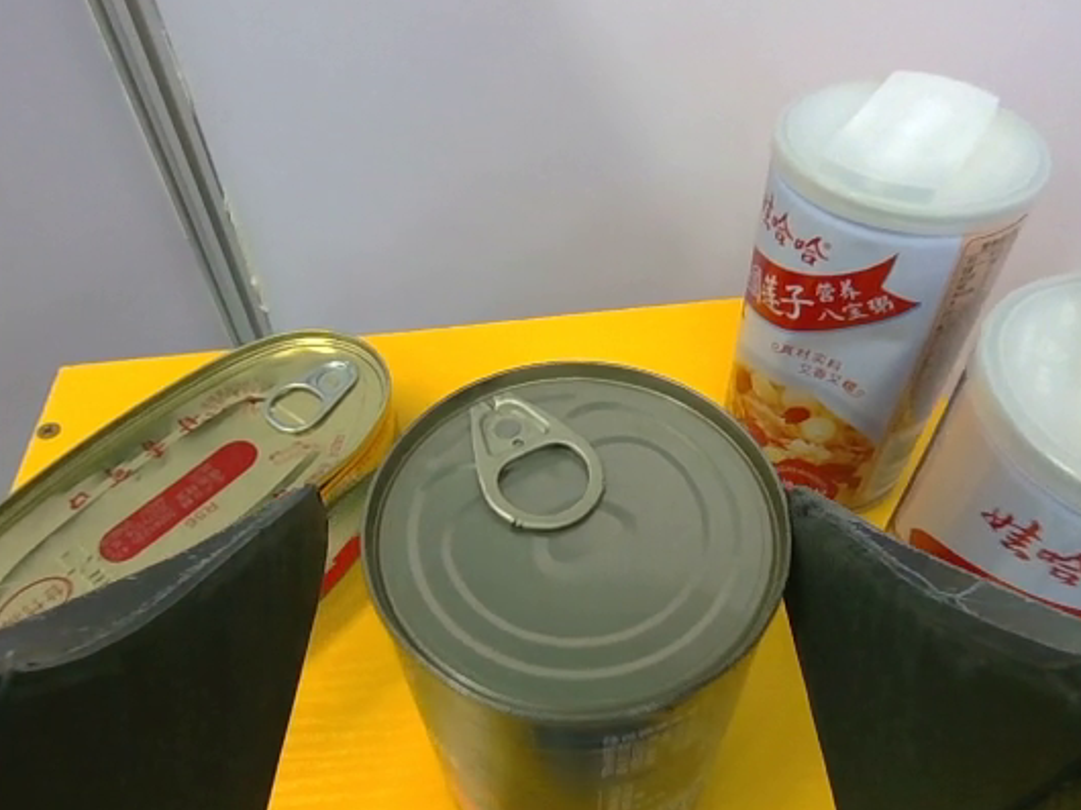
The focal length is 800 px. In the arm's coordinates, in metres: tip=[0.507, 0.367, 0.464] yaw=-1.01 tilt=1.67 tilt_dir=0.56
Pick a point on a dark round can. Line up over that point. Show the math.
Dark round can: pixel (578, 541)
Where the gripper would land: (546, 510)
Gap right in the image ≈ 0.005 m
Gap up in the image ≈ -0.013 m
Image right, in the arm's axes = (cos(yaw), sin(yaw)) = (cos(-1.01), sin(-1.01)) = (0.532, -0.847)
Image up, in the arm's axes = (-sin(yaw), cos(yaw)) = (0.847, 0.532)
Move = gap right × image right + gap up × image up = 0.005 × (0.532, -0.847) + (-0.013) × (0.847, 0.532) = (-0.008, -0.011) m
Goal = tip + move = (0.507, 0.367) + (-0.008, -0.011) = (0.499, 0.356) m
Distance to move = √((-0.008)² + (-0.011)²) = 0.014 m
Lined up to begin with (within 0.02 m)? 0.014 < 0.02, so yes
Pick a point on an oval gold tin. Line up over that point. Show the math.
Oval gold tin: pixel (149, 480)
Where the gripper would land: (546, 510)
Gap right in the image ≈ -0.117 m
Gap up in the image ≈ 0.057 m
Image right, in the arm's axes = (cos(yaw), sin(yaw)) = (cos(-1.01), sin(-1.01)) = (0.532, -0.847)
Image up, in the arm's axes = (-sin(yaw), cos(yaw)) = (0.847, 0.532)
Move = gap right × image right + gap up × image up = -0.117 × (0.532, -0.847) + 0.057 × (0.847, 0.532) = (-0.014, 0.129) m
Goal = tip + move = (0.507, 0.367) + (-0.014, 0.129) = (0.493, 0.496) m
Distance to move = √((-0.014)² + 0.129²) = 0.130 m
Lined up to begin with (within 0.02 m)? 0.130 ≥ 0.02, so no
